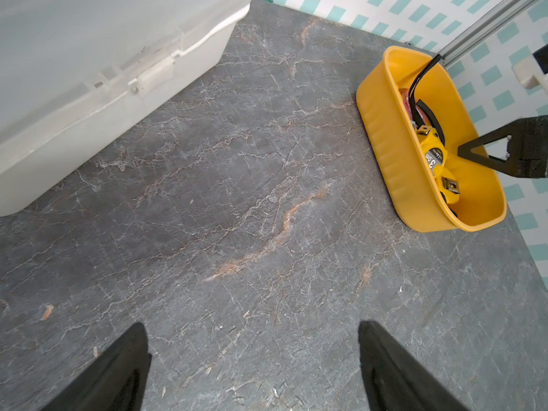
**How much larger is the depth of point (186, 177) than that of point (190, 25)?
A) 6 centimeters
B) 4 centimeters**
A

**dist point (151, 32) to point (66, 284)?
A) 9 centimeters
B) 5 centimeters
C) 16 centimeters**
C

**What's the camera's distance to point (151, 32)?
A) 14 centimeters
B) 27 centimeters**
A

